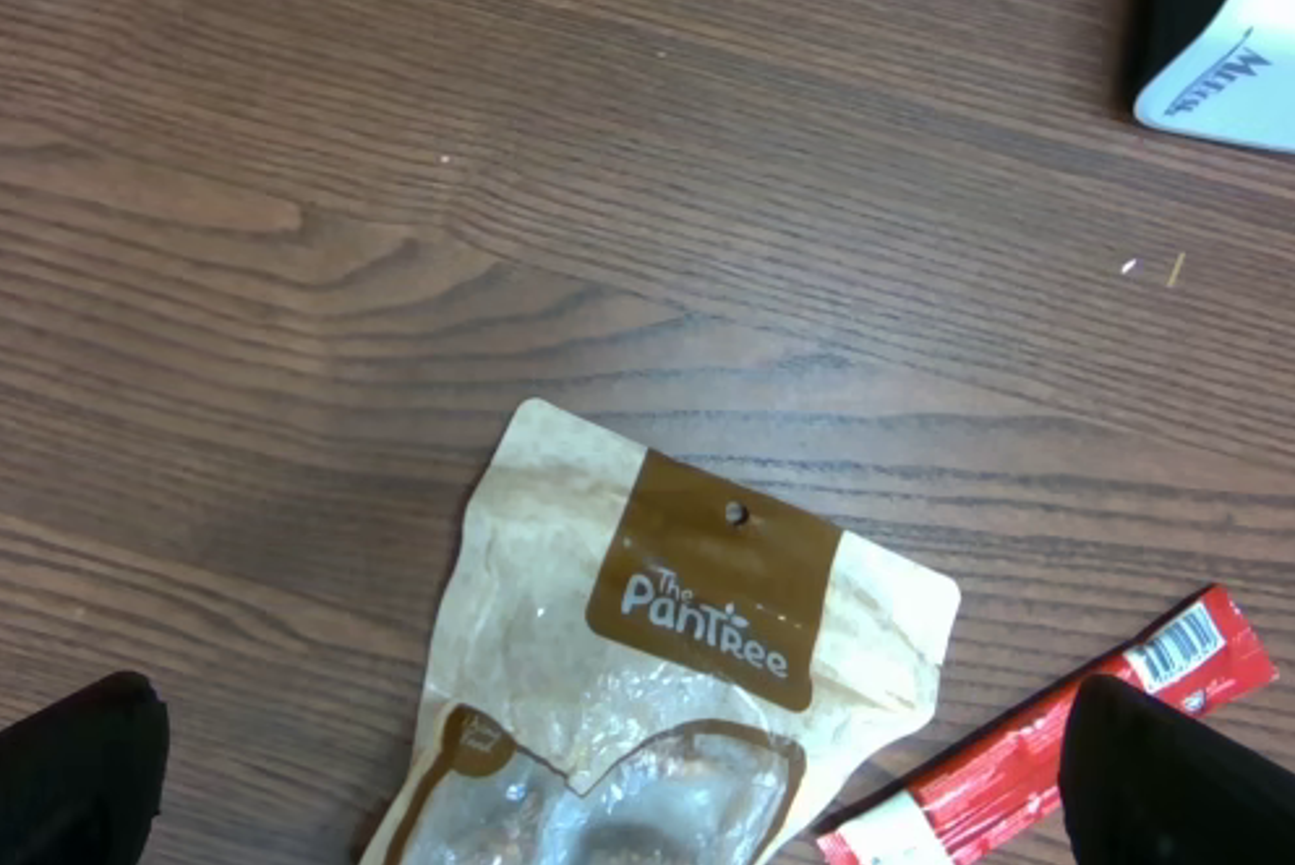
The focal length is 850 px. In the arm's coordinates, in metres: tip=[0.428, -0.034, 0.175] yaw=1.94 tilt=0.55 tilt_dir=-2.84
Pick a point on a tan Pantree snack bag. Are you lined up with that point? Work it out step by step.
Tan Pantree snack bag: at (690, 641)
Where the gripper would land: (576, 585)
Error right in the image: about 0.033 m
Error up in the image: about -0.016 m
Image right, in the arm's axes = (cos(yaw), sin(yaw)) = (cos(1.94), sin(1.94)) = (-0.361, 0.933)
Image up, in the arm's axes = (-sin(yaw), cos(yaw)) = (-0.933, -0.361)
Move = error right * image right + error up * image up = 0.033 * (-0.361, 0.933) + (-0.016) * (-0.933, -0.361) = (0.003, 0.037) m
Target = tip + move = (0.428, -0.034) + (0.003, 0.037) = (0.431, 0.003) m
Length of the move = sqrt(0.003^2 + 0.037^2) = 0.037 m
Lined up (within 0.02 m)? 0.037 >= 0.02, so no
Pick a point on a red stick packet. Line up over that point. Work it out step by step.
Red stick packet: at (969, 800)
Where the gripper would land: (576, 585)
Error right in the image: about 0.126 m
Error up in the image: about -0.069 m
Image right, in the arm's axes = (cos(yaw), sin(yaw)) = (cos(1.94), sin(1.94)) = (-0.361, 0.933)
Image up, in the arm's axes = (-sin(yaw), cos(yaw)) = (-0.933, -0.361)
Move = error right * image right + error up * image up = 0.126 * (-0.361, 0.933) + (-0.069) * (-0.933, -0.361) = (0.019, 0.142) m
Target = tip + move = (0.428, -0.034) + (0.019, 0.142) = (0.447, 0.108) m
Length of the move = sqrt(0.019^2 + 0.142^2) = 0.143 m
Already lined up (within 0.02 m)? 0.143 >= 0.02, so no
